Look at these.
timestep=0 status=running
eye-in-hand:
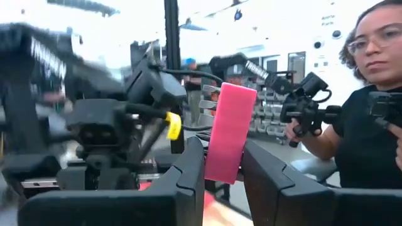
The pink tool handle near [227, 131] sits 10 centimetres from the camera.
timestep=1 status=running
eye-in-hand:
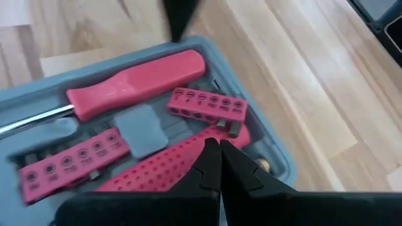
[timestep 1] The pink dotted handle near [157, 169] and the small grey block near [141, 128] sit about 3 centimetres from each other.
